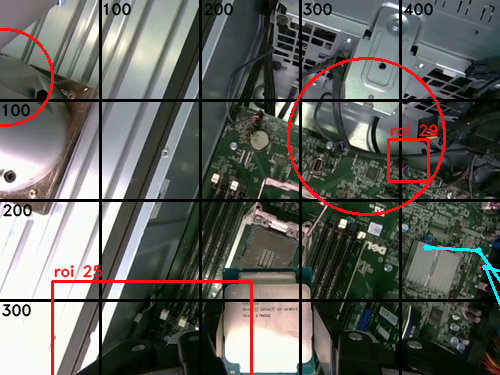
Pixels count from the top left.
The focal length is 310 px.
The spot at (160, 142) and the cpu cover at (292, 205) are 18 cm apart.
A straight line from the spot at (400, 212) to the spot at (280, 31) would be 22 cm long.
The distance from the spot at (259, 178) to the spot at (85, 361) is 22 cm.
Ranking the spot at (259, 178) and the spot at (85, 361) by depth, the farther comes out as the spot at (259, 178).
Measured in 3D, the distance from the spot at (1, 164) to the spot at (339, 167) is 35 cm.
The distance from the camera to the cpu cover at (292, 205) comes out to 33 cm.
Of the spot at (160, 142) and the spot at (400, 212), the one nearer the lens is the spot at (160, 142).
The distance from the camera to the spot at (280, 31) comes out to 28 cm.
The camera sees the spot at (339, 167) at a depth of 33 cm.
